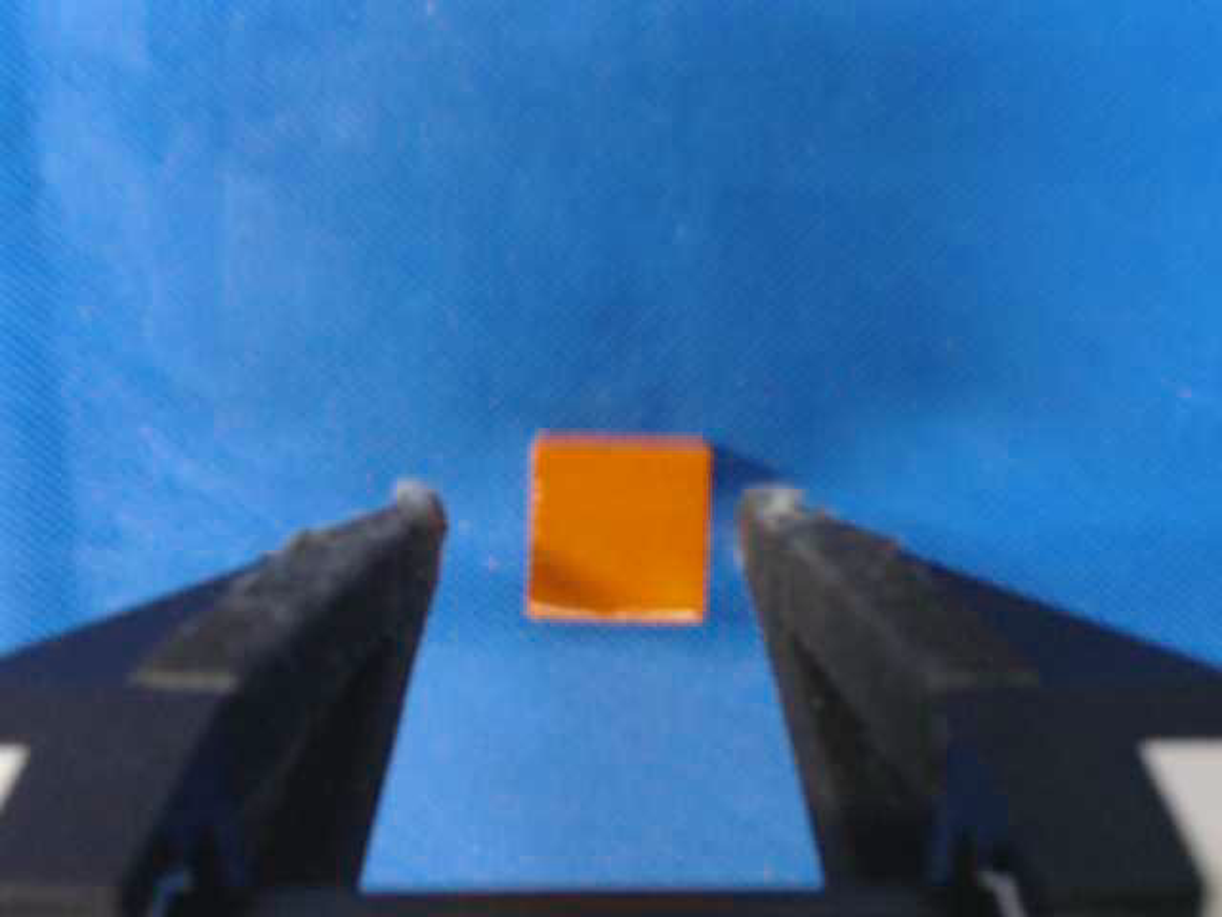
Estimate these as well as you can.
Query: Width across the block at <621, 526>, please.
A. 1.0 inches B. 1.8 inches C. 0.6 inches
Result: A
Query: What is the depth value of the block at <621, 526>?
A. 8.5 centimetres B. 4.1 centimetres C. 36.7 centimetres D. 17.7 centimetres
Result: D
